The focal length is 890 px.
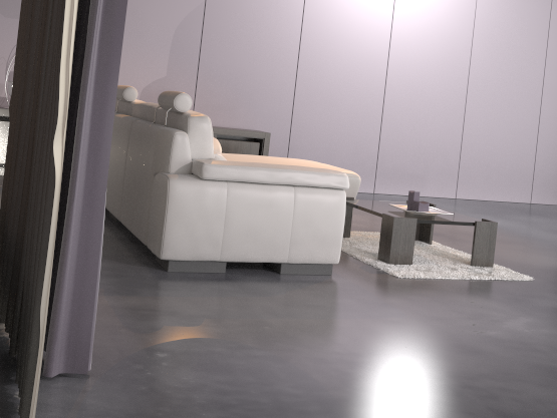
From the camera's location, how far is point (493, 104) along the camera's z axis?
966 centimetres

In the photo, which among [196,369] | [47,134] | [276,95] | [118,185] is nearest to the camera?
[47,134]

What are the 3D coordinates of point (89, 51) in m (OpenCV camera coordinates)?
(-0.54, -0.45, 2.56)

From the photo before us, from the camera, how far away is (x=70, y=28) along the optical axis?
2138mm

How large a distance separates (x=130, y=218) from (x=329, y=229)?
45.2 inches

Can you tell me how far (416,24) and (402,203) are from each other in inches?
153

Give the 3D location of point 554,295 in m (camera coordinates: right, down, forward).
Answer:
(1.46, 0.46, 4.66)

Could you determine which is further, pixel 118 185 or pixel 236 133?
pixel 236 133

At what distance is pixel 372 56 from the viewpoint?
909cm

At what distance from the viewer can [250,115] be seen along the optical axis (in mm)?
8760

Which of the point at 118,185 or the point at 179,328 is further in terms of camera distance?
the point at 118,185

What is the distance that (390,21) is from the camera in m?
9.10

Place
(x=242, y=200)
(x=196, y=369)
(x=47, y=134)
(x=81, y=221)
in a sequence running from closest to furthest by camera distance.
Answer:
(x=47, y=134) → (x=81, y=221) → (x=196, y=369) → (x=242, y=200)

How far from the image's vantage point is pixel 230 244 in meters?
4.41

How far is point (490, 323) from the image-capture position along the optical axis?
389cm

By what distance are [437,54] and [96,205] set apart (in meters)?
7.22

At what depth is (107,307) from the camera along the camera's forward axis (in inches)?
142

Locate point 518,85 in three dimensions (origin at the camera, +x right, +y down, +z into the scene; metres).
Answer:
(2.69, -1.37, 9.73)

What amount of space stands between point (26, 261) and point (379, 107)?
6.97m

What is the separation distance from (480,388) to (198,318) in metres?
1.15

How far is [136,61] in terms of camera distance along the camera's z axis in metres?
8.33

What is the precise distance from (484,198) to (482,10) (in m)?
2.10
